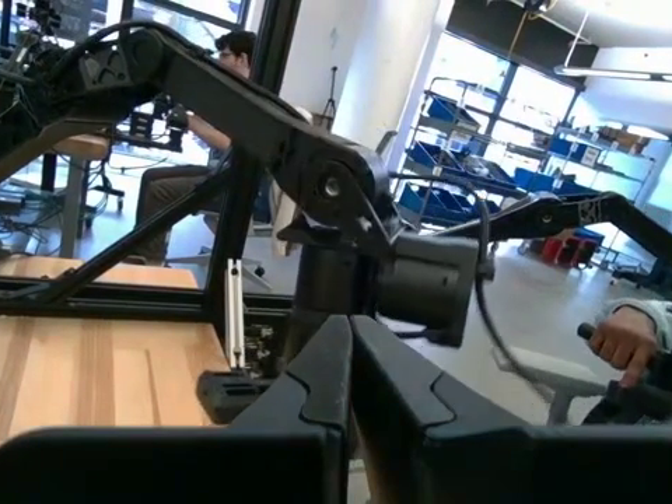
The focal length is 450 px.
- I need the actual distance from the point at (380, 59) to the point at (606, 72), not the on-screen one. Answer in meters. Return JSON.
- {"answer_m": 2.70}
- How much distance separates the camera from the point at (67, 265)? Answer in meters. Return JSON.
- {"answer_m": 0.71}
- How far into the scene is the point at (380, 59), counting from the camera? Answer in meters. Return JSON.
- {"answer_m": 4.03}
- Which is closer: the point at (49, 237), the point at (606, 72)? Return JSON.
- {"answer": "point at (49, 237)"}
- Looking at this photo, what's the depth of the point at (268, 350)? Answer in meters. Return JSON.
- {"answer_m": 0.73}
